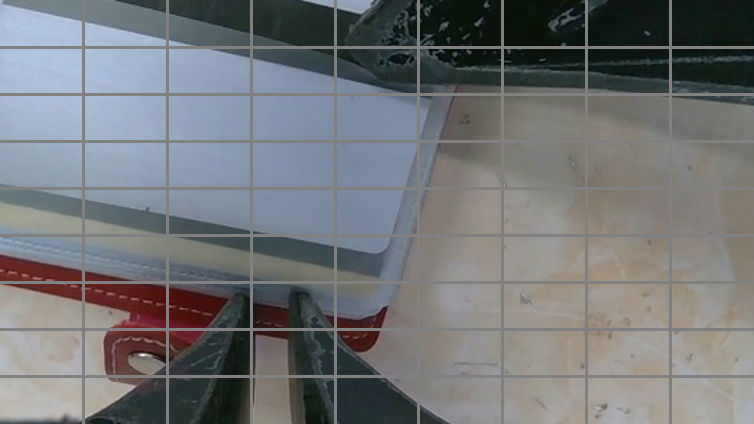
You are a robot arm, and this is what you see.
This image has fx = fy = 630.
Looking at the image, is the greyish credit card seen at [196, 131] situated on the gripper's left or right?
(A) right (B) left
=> B
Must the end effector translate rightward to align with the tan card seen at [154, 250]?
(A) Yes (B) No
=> B
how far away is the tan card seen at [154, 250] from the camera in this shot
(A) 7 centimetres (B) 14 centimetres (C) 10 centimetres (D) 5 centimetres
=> B
